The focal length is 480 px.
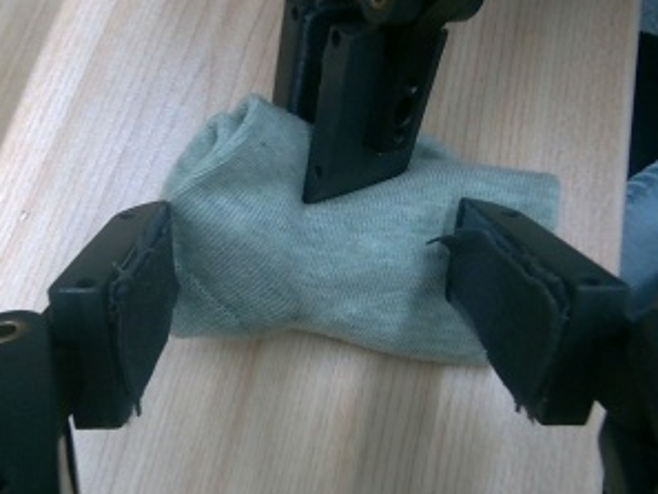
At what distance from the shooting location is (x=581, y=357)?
7.2cm

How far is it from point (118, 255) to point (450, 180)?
0.064 metres

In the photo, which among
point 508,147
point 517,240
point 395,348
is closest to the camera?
point 517,240

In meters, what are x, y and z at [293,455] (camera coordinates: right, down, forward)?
(-0.009, 0.051, 0.117)

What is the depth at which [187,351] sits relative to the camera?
0.122 metres

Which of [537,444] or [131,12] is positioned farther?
[131,12]

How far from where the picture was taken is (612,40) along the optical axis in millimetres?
148

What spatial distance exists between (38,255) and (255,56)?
0.284ft

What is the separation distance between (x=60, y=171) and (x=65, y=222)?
0.016 metres

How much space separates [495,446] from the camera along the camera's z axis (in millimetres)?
119

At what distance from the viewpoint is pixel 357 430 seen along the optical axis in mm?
119

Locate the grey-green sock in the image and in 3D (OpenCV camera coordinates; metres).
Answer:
(329, 260), at (0.000, 0.003, 0.104)

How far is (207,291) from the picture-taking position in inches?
3.73

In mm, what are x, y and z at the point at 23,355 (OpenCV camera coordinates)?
(-41, 15, 60)

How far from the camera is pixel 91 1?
149 millimetres

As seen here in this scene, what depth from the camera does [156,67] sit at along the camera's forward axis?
5.63 inches

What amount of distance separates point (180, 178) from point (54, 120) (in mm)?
76

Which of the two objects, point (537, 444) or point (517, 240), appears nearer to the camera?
point (517, 240)
